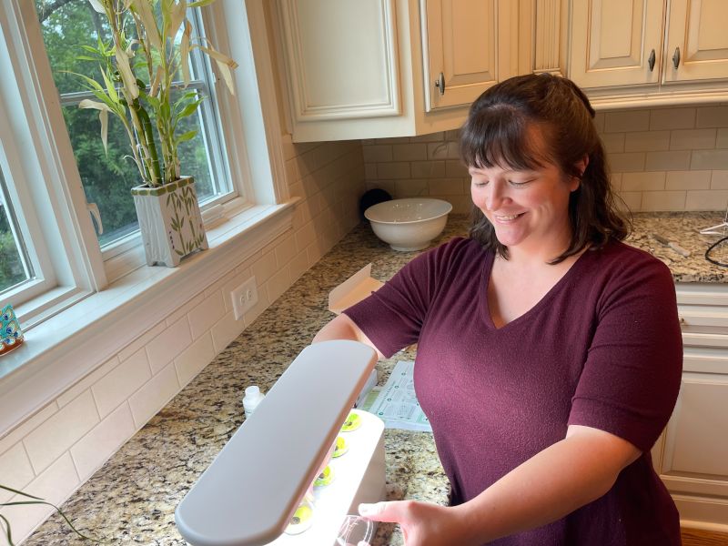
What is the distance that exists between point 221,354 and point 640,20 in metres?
1.74

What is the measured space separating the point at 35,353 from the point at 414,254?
146 cm

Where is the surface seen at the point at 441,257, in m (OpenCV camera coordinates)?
(0.15, -0.03, 1.07)

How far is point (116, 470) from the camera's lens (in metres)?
1.05

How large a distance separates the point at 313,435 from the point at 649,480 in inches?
27.1

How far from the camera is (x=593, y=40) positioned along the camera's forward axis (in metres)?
1.90

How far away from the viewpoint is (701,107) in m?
2.15

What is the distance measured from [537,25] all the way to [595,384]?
163 centimetres

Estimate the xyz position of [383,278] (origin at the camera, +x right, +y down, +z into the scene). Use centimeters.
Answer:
(7, 2, 191)

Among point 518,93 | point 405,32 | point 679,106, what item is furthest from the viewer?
point 679,106

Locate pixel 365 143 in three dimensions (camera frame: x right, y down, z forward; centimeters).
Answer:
(1, -60, 251)

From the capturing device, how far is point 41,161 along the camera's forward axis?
1.03 m

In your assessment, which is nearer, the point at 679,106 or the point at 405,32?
the point at 405,32

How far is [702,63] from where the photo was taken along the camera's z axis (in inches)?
71.7

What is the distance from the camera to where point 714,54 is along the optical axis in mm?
1810

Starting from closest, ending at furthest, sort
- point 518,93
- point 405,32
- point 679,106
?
1. point 518,93
2. point 405,32
3. point 679,106

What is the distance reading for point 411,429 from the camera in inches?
44.4

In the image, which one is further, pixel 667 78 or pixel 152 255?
pixel 667 78

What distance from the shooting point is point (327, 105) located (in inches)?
72.0

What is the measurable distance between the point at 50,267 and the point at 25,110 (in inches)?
12.1

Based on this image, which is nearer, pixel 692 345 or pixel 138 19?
pixel 138 19

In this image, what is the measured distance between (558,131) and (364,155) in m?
1.76

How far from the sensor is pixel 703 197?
2.26 m
